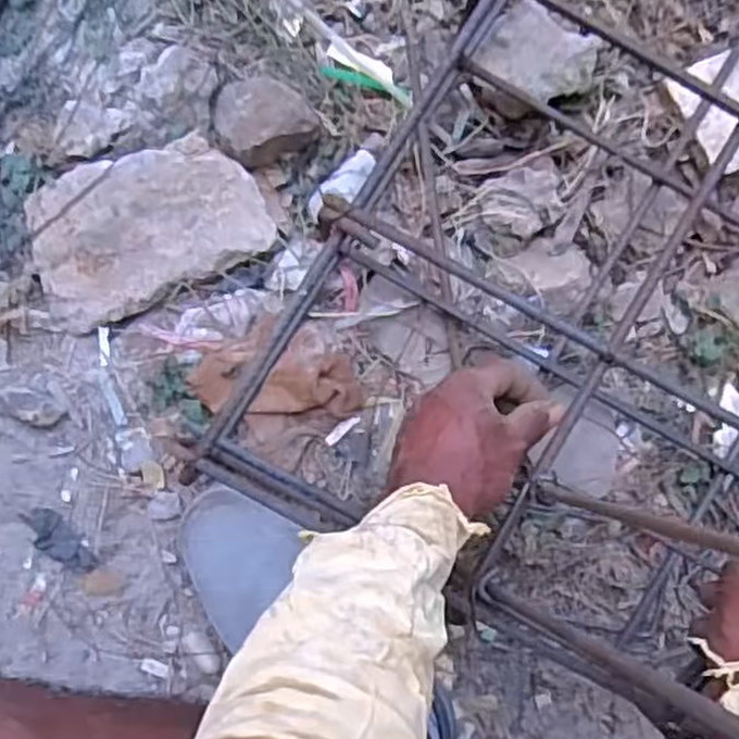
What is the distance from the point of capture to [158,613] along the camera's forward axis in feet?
2.075

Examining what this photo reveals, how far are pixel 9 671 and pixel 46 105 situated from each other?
441mm

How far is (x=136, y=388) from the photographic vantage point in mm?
640

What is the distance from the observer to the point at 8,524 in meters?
0.625

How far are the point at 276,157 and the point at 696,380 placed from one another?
413 millimetres

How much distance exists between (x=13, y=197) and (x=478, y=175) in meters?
0.377

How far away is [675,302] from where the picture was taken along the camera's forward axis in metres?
0.699

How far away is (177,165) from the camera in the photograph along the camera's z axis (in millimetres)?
654

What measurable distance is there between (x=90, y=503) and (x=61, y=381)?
9.8cm

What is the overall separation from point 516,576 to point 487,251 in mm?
272

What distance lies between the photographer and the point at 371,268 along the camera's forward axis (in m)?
0.649

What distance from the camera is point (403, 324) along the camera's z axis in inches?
25.84

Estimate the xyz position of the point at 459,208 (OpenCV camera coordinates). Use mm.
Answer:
(75, -135, 677)

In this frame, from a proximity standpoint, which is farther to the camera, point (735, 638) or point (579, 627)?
point (579, 627)

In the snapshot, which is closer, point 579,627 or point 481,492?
point 481,492

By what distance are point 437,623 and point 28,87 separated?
53.6 centimetres

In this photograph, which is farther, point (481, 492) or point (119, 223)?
point (119, 223)

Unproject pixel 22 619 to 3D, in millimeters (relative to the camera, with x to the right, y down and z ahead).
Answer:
(-266, 192, 617)

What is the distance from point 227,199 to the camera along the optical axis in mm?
648

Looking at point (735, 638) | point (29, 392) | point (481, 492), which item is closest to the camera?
point (735, 638)

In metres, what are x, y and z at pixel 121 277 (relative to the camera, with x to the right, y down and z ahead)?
(-0.193, -0.071, 0.629)

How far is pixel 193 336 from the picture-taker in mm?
649

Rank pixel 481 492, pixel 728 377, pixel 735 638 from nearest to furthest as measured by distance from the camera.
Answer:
pixel 735 638
pixel 481 492
pixel 728 377
